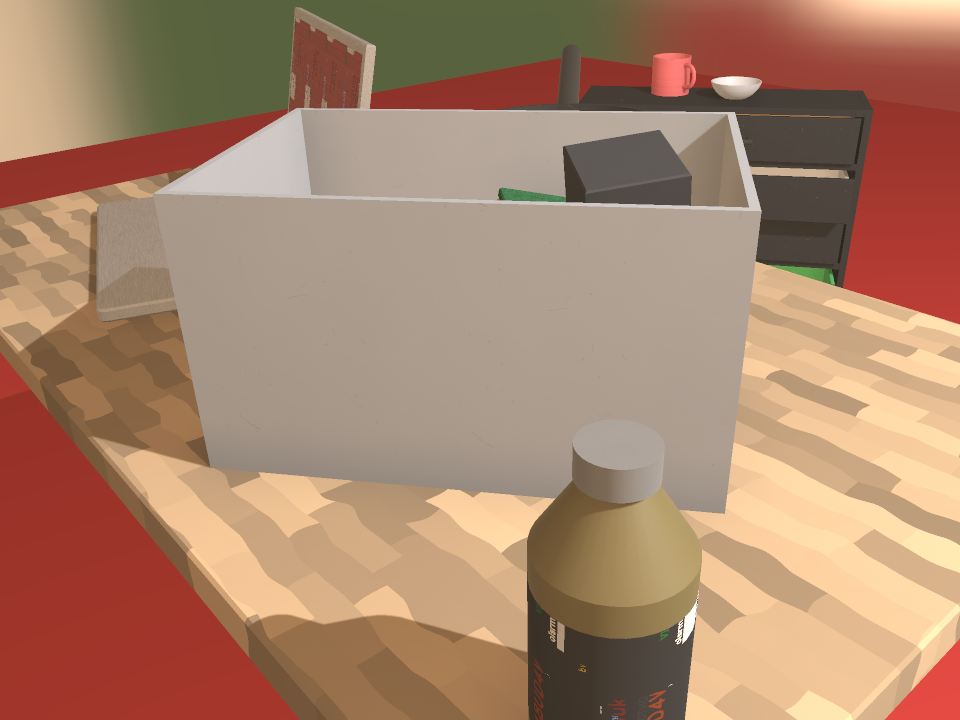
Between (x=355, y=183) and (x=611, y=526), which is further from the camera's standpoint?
(x=355, y=183)

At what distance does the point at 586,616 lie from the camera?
0.950 ft

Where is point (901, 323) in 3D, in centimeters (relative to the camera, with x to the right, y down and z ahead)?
(32.1, -2.8, 67.5)

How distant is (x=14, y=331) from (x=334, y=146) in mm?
312

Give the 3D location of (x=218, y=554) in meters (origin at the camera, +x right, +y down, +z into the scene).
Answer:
(-0.137, 0.102, 0.462)

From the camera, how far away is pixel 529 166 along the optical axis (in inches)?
23.98

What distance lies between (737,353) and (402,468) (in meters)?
0.196

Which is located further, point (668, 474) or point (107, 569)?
point (107, 569)

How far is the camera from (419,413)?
486 millimetres

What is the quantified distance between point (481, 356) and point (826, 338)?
0.323 meters

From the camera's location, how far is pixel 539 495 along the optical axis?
19.53 inches

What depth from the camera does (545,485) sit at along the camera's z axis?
49.2 centimetres

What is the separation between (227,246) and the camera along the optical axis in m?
0.460

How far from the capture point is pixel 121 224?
906 mm

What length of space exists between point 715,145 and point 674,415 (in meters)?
0.216

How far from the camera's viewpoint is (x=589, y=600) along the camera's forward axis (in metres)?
0.287

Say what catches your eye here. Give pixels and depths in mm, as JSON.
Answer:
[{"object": "bottle", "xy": [612, 586], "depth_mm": 285}]
